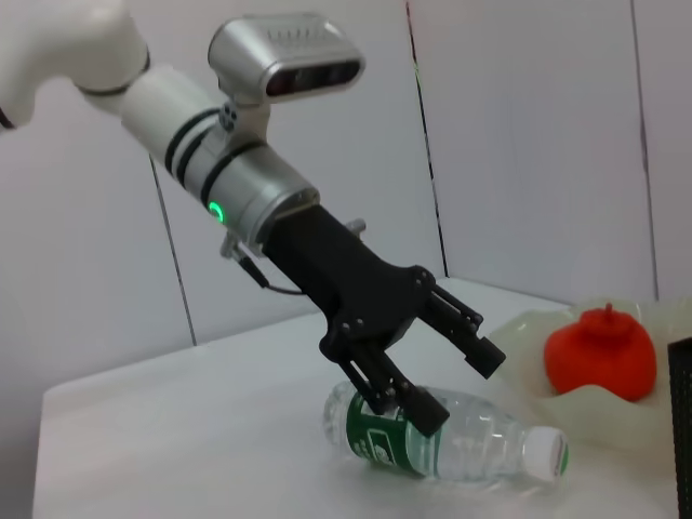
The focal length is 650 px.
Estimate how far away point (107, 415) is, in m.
0.70
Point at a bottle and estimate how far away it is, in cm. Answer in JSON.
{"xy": [481, 443], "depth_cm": 43.2}
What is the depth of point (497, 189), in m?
0.88
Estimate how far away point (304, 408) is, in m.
0.64
